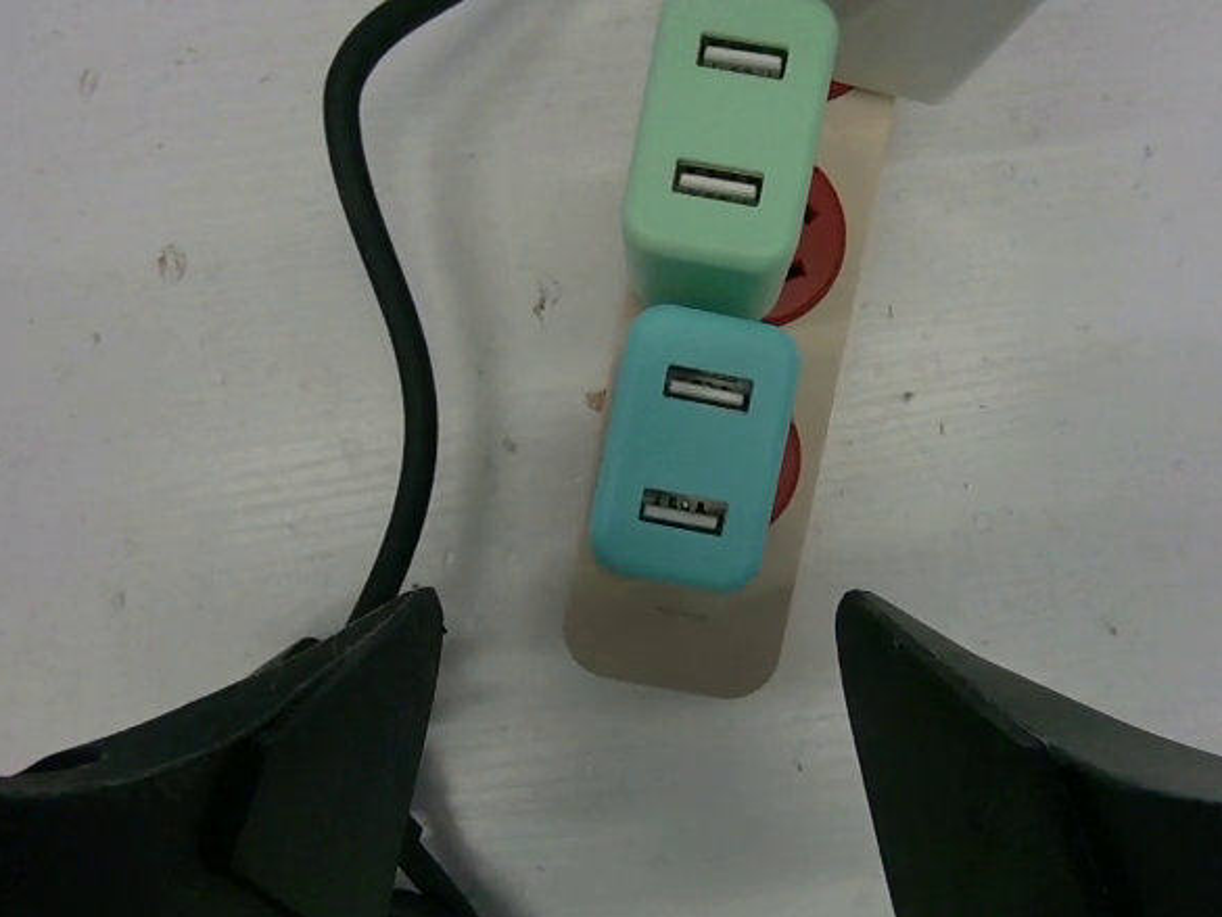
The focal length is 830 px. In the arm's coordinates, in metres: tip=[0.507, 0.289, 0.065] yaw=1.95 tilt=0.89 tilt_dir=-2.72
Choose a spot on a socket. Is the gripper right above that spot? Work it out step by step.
Socket: pixel (671, 644)
Where the gripper would land: (645, 600)
Offset right in the picture ≈ 0.006 m
Offset up in the picture ≈ -0.010 m
Picture right, in the arm's axes = (cos(yaw), sin(yaw)) = (cos(1.95), sin(1.95)) = (-0.370, 0.929)
Picture up, in the arm's axes = (-sin(yaw), cos(yaw)) = (-0.929, -0.370)
Move = offset right * picture right + offset up * picture up = 0.006 * (-0.370, 0.929) + (-0.010) * (-0.929, -0.370) = (0.007, 0.009) m
Target = tip + move = (0.507, 0.289) + (0.007, 0.009) = (0.514, 0.298) m
Distance to move = sqrt(0.007^2 + 0.009^2) = 0.011 m
Lined up (within 0.02 m)? 0.011 < 0.02, so yes
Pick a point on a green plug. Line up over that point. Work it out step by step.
Green plug: pixel (723, 147)
Where the gripper would land: (645, 600)
Offset right in the picture ≈ 0.014 m
Offset up in the picture ≈ 0.070 m
Picture right, in the arm's axes = (cos(yaw), sin(yaw)) = (cos(1.95), sin(1.95)) = (-0.370, 0.929)
Picture up, in the arm's axes = (-sin(yaw), cos(yaw)) = (-0.929, -0.370)
Move = offset right * picture right + offset up * picture up = 0.014 * (-0.370, 0.929) + 0.070 * (-0.929, -0.370) = (-0.070, -0.013) m
Target = tip + move = (0.507, 0.289) + (-0.070, -0.013) = (0.437, 0.276) m
Distance to move = sqrt((-0.070)^2 + (-0.013)^2) = 0.071 m
Lined up already (within 0.02 m)? 0.071 >= 0.02, so no
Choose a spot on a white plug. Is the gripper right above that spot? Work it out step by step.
White plug: pixel (932, 40)
Where the gripper would land: (645, 600)
Offset right in the picture ≈ 0.054 m
Offset up in the picture ≈ 0.106 m
Picture right, in the arm's axes = (cos(yaw), sin(yaw)) = (cos(1.95), sin(1.95)) = (-0.370, 0.929)
Picture up, in the arm's axes = (-sin(yaw), cos(yaw)) = (-0.929, -0.370)
Move = offset right * picture right + offset up * picture up = 0.054 * (-0.370, 0.929) + 0.106 * (-0.929, -0.370) = (-0.118, 0.011) m
Target = tip + move = (0.507, 0.289) + (-0.118, 0.011) = (0.389, 0.300) m
Distance to move = sqrt((-0.118)^2 + 0.011^2) = 0.119 m
Lined up (within 0.02 m)? 0.119 >= 0.02, so no
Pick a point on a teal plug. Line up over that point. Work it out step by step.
Teal plug: pixel (692, 452)
Where the gripper would land: (645, 600)
Offset right in the picture ≈ 0.009 m
Offset up in the picture ≈ 0.026 m
Picture right, in the arm's axes = (cos(yaw), sin(yaw)) = (cos(1.95), sin(1.95)) = (-0.370, 0.929)
Picture up, in the arm's axes = (-sin(yaw), cos(yaw)) = (-0.929, -0.370)
Move = offset right * picture right + offset up * picture up = 0.009 * (-0.370, 0.929) + 0.026 * (-0.929, -0.370) = (-0.027, -0.001) m
Target = tip + move = (0.507, 0.289) + (-0.027, -0.001) = (0.480, 0.288) m
Distance to move = sqrt((-0.027)^2 + (-0.001)^2) = 0.027 m
Lined up already (within 0.02 m)? 0.027 >= 0.02, so no
